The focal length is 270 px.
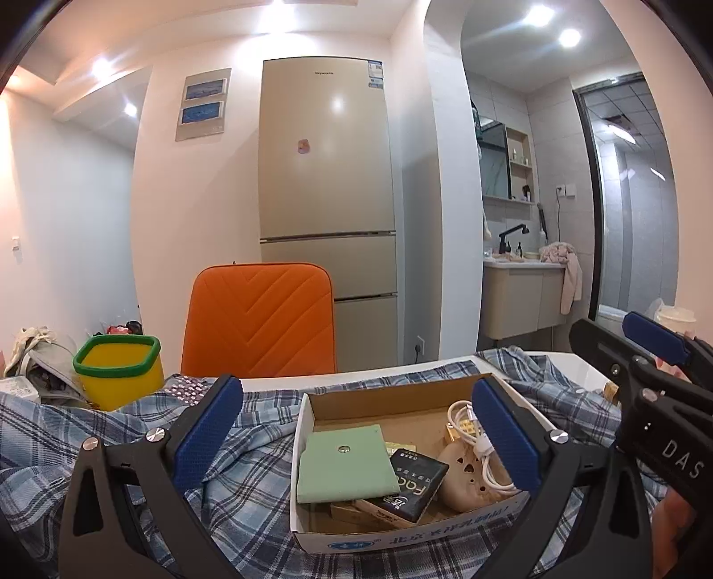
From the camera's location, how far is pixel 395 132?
145.4 centimetres

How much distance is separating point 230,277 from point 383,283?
668mm

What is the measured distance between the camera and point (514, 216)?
5.622 ft

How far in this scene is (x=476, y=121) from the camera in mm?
1156

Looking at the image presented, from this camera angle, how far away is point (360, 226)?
1013 millimetres

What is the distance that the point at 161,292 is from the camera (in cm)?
134.6

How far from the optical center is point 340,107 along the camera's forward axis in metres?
0.901

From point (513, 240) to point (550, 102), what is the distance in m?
1.272

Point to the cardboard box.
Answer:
(401, 539)

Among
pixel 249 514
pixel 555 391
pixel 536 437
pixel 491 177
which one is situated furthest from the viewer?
pixel 491 177

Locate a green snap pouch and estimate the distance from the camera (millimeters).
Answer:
(343,463), 182 millimeters

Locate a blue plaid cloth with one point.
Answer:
(105,426)

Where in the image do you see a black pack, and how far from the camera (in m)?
(415,481), 0.162 m

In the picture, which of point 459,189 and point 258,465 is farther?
point 459,189

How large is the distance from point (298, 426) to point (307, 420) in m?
0.030

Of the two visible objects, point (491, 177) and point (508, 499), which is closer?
point (508, 499)

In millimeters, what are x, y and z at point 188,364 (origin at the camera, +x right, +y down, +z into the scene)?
(-372, 152, 520)

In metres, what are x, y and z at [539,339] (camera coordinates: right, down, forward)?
(1.519, 0.350, 1.864)

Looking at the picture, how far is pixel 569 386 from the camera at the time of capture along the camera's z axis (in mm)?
301

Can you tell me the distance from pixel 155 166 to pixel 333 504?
1.824 metres

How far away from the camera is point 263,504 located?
7.07 inches

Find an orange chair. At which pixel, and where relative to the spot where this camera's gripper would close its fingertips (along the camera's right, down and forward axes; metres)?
(263, 316), offset (-0.170, 0.002, 0.362)
